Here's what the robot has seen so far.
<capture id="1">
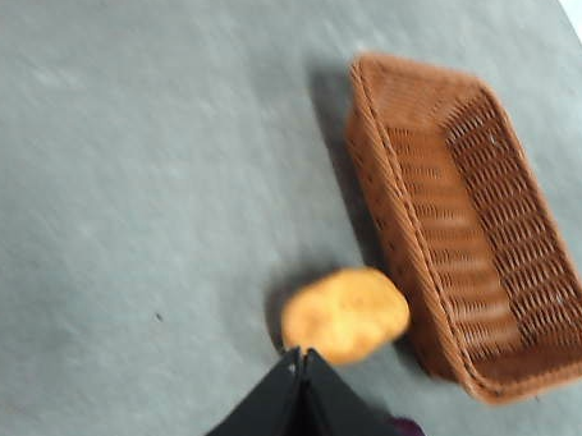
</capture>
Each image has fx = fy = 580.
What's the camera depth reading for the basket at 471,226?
54 cm.

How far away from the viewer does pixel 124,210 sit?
36 cm.

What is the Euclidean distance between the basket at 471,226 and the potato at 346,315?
24 cm.

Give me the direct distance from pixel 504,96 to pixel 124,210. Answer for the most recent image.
53 cm.

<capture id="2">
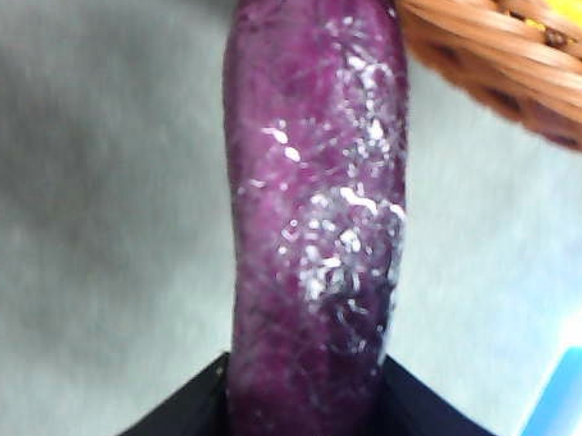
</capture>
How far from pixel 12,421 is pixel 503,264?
24 cm.

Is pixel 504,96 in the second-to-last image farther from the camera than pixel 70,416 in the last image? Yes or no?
Yes.

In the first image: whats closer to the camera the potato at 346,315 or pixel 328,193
The potato at 346,315.

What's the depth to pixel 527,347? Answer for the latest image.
28 cm.

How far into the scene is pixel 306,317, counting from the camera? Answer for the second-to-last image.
35 cm.

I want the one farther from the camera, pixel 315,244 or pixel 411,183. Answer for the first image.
Pixel 411,183.

